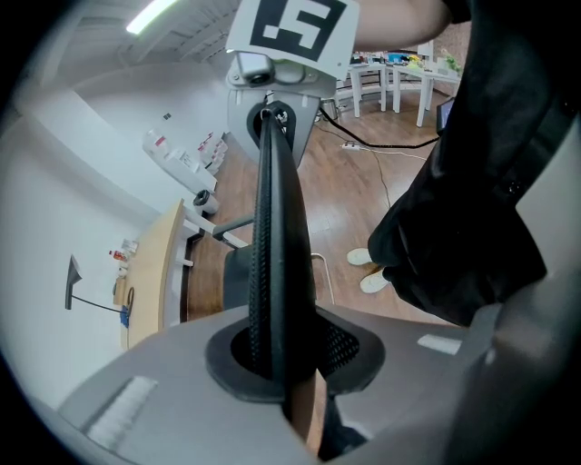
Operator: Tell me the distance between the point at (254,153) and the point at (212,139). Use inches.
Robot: 133
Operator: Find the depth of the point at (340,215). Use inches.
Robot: 43
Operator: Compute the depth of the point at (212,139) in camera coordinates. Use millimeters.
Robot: 2401
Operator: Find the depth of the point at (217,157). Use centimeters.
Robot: 242
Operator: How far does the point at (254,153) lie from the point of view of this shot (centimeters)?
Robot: 14
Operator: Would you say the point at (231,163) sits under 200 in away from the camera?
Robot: yes
